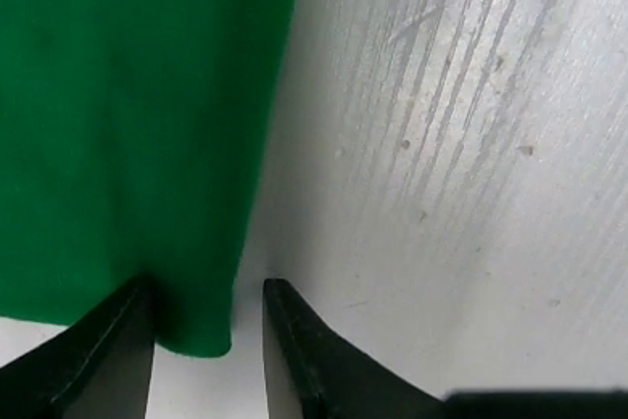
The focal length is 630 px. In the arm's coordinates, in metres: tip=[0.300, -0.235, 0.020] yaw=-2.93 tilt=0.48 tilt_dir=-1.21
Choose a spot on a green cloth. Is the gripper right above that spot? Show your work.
Green cloth: pixel (4, 34)
Spot straight below the gripper: (208, 289)
Offset right in the picture ≈ -0.038 m
Offset up in the picture ≈ 0.059 m
Picture right, in the arm's axes = (cos(yaw), sin(yaw)) = (cos(-2.93), sin(-2.93)) = (-0.978, -0.210)
Picture up, in the arm's axes = (-sin(yaw), cos(yaw)) = (0.210, -0.978)
Move = offset right × picture right + offset up × picture up = -0.038 × (-0.978, -0.210) + 0.059 × (0.210, -0.978) = (0.050, -0.050) m
New position = tip + move = (0.300, -0.235) + (0.050, -0.050) = (0.350, -0.285) m
Distance to move = √(0.050² + (-0.050)²) = 0.071 m
Lined up (within 0.02 m)? 0.071 ≥ 0.02, so no
